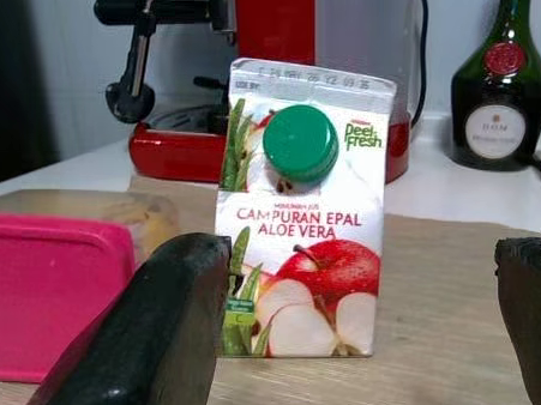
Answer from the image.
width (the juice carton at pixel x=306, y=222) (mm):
65
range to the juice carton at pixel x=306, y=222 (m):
0.19
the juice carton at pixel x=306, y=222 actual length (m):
0.12
